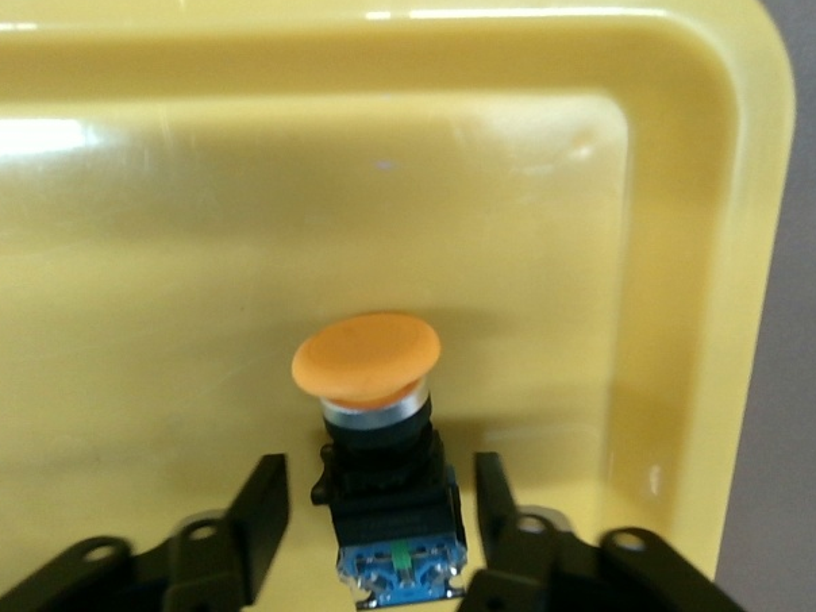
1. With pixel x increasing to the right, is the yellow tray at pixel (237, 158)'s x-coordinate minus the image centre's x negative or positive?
Negative.
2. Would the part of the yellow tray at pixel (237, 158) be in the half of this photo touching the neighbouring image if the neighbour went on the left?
Yes.
